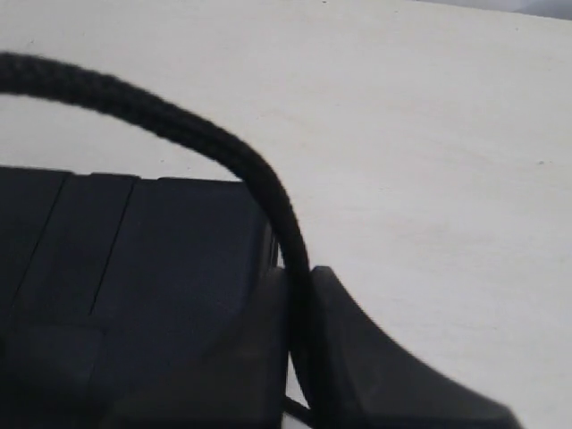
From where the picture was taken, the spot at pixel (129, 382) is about 7.4 inches away.
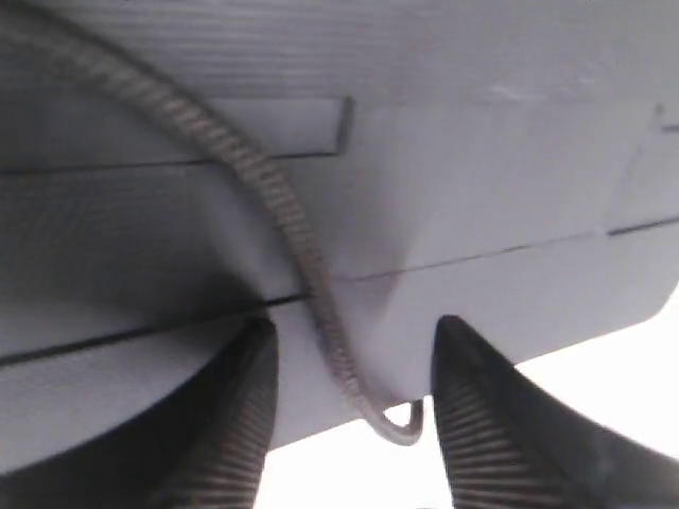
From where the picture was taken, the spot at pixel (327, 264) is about 4.7 inches away.
